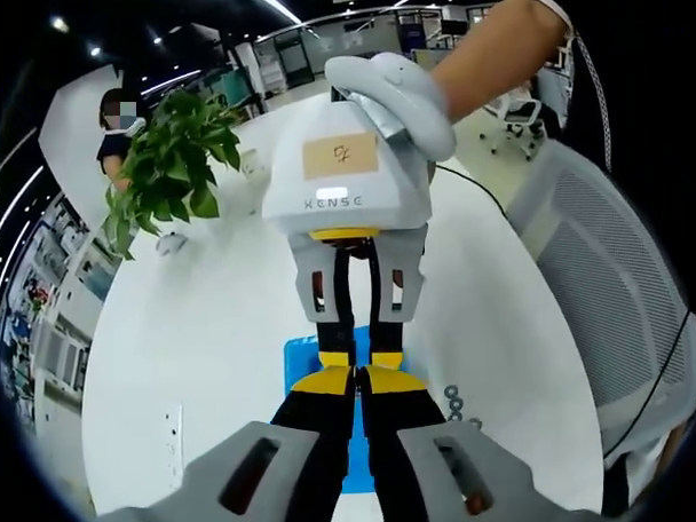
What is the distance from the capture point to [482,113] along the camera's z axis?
2.194 meters

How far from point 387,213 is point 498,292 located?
0.274 metres

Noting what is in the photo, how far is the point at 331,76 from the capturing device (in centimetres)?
7.4

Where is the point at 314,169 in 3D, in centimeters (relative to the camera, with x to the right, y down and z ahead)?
(-1.1, -3.0, 7.6)

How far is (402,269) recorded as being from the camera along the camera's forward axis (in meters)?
0.142

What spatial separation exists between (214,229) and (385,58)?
0.584 metres

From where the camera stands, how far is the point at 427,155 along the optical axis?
0.272ft

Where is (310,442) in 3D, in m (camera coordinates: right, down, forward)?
(-0.011, 0.049, 0.052)

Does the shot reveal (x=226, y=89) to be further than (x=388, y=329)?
Yes

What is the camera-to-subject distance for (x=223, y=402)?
26.5 cm

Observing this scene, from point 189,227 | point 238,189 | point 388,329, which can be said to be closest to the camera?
point 388,329

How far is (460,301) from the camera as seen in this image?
0.280 meters

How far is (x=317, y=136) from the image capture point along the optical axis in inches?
3.01

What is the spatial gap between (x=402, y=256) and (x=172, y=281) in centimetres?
55.5

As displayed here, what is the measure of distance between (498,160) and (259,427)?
216.5 centimetres

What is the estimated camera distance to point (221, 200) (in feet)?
2.040

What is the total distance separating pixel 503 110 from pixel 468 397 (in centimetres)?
197.6

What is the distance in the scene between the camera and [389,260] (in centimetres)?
14.1

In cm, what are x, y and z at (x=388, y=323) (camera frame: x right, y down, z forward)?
(2.6, 4.0, 14.9)

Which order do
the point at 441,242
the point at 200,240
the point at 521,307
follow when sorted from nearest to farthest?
the point at 521,307, the point at 441,242, the point at 200,240

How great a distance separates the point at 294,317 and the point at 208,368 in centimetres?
16.8

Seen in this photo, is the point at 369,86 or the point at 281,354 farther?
the point at 281,354

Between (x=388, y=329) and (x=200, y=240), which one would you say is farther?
(x=200, y=240)
